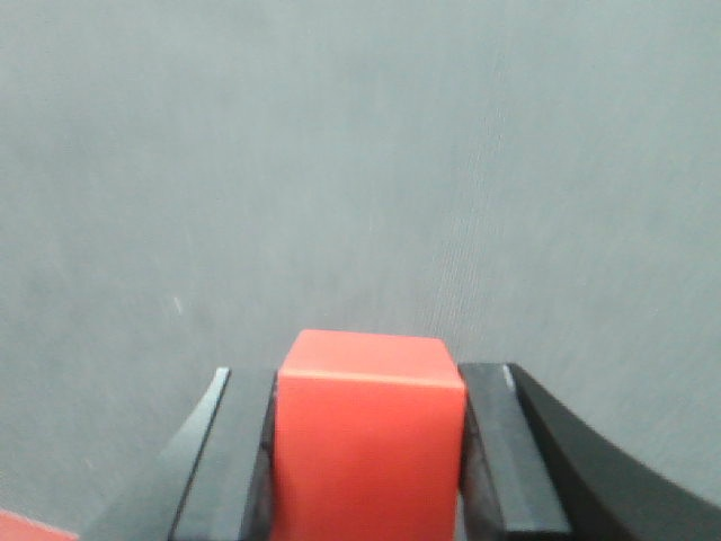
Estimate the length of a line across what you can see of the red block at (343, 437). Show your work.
Physical size ≈ 3.2 cm
Opposite edges: (275, 434), (459, 443)
Size in the image = √((459 - 275)² + (443 - 434)²) = 184 px
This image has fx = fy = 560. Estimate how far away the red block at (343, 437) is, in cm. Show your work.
Depth = focal length × physical size / size in the image = 560 × 3.2 / 184 = 9.7 cm
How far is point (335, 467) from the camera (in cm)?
9.9
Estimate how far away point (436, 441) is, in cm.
9.8
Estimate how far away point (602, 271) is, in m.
0.292
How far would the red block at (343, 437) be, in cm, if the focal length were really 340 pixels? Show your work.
Depth = focal length × physical size / size in the image = 340 × 3.2 / 184 = 5.9 cm
